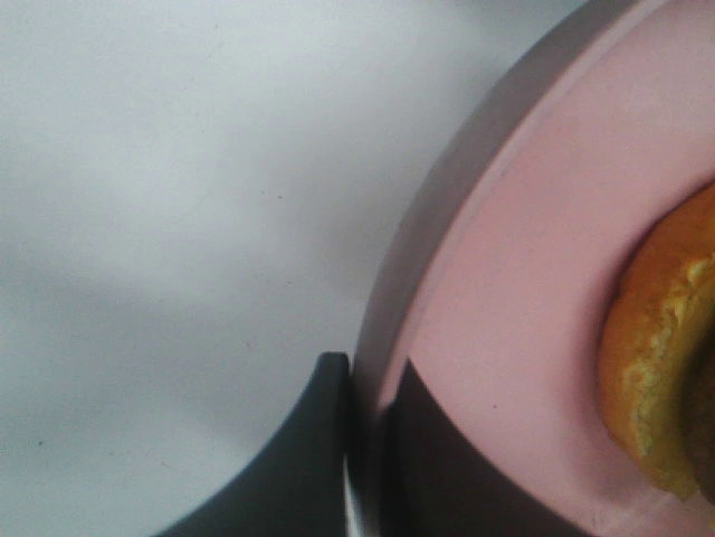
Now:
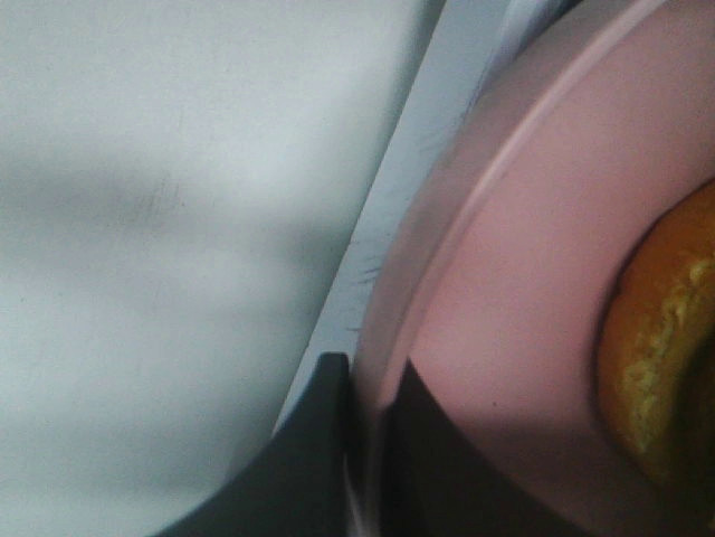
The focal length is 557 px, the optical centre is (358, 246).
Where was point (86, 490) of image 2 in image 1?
hidden
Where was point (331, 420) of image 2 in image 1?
on the gripper
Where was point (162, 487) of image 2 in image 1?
hidden
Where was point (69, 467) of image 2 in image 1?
hidden
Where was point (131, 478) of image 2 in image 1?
hidden
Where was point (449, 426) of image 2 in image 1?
on the gripper
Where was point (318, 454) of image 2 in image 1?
on the gripper
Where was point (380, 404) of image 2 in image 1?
on the gripper
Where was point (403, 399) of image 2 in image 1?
on the gripper
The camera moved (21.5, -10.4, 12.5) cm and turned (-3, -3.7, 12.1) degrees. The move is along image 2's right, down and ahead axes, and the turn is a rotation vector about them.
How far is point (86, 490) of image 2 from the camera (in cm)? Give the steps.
In image 1: hidden, so can't triangulate
Depth by eye ≈ 18.0 cm
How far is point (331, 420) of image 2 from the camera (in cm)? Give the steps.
In image 1: it moves with the camera, so can't triangulate
Depth by eye ≈ 8.9 cm
